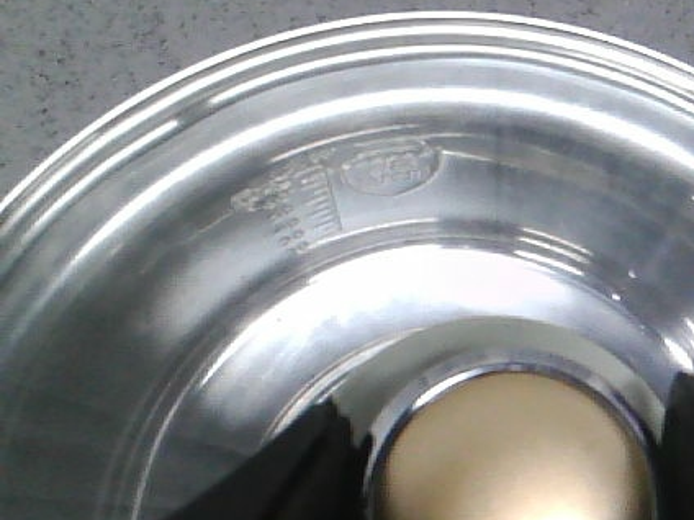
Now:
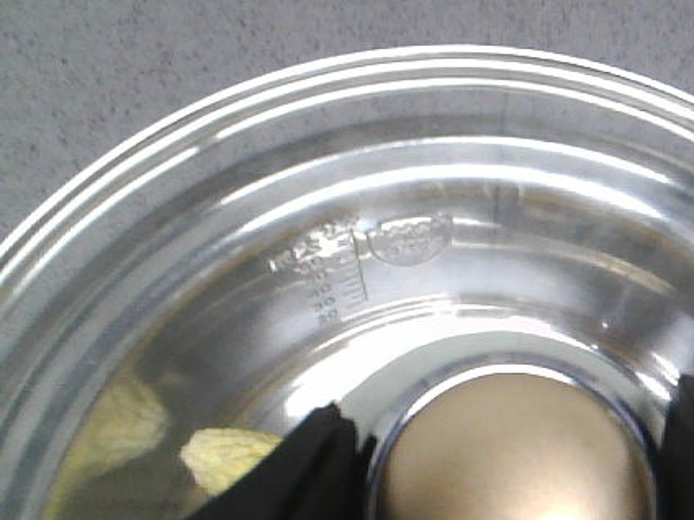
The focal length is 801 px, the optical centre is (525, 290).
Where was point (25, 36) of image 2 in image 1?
out of view
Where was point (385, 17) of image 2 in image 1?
out of view
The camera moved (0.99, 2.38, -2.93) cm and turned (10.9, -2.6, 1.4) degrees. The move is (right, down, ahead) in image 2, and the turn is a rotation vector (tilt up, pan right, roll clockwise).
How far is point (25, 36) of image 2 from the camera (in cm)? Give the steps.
In image 1: out of view, so can't triangulate
Depth ~ 42.2 cm
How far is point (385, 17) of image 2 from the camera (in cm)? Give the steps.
In image 1: out of view, so can't triangulate
Depth ~ 44.8 cm
